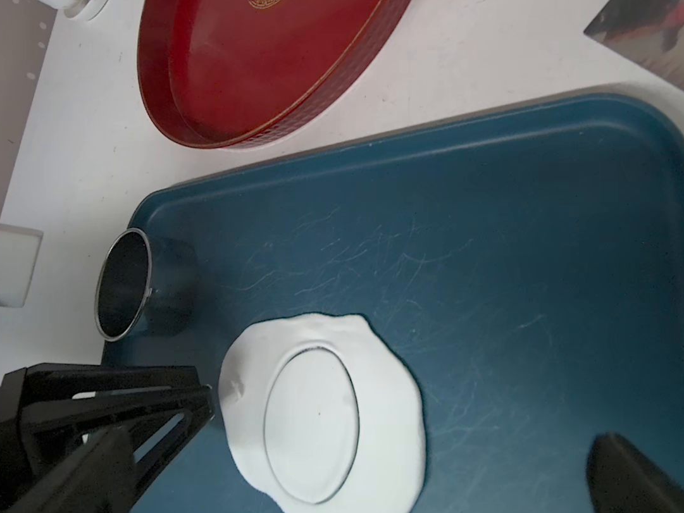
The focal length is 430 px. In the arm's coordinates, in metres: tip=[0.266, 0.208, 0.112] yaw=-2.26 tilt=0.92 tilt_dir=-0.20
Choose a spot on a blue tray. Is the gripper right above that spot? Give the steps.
Blue tray: at (509, 236)
Where the gripper would land: (506, 413)
Error right in the image ≈ 0.007 m
Error up in the image ≈ 0.068 m
Image right, in the arm's axes = (cos(yaw), sin(yaw)) = (cos(-2.26), sin(-2.26)) = (-0.636, -0.772)
Image up, in the arm's axes = (-sin(yaw), cos(yaw)) = (0.772, -0.636)
Move = error right × image right + error up × image up = 0.007 × (-0.636, -0.772) + 0.068 × (0.772, -0.636) = (0.048, -0.049) m
Goal = tip + move = (0.266, 0.208) + (0.048, -0.049) = (0.314, 0.159) m
Distance to move = √(0.048² + (-0.049)²) = 0.069 m
Lined up (within 0.02 m)? 0.069 ≥ 0.02, so no
